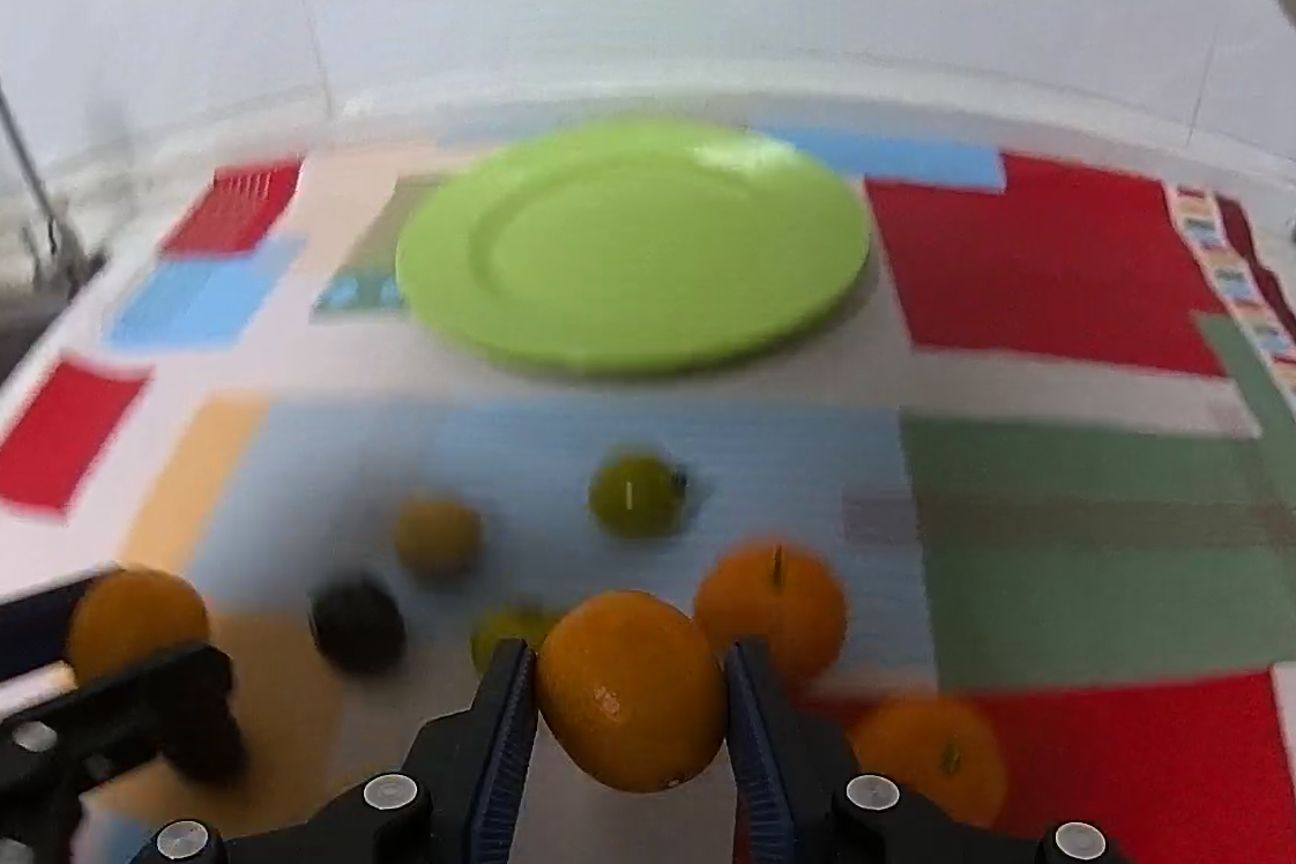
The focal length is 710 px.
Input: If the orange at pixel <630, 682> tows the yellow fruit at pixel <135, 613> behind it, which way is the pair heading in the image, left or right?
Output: right
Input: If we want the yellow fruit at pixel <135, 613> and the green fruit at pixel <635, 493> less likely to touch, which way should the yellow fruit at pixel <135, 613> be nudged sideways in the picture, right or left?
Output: left
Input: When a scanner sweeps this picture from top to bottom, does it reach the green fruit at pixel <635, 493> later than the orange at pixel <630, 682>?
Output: no
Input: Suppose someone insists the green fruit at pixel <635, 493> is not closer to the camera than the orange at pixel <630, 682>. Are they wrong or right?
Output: right
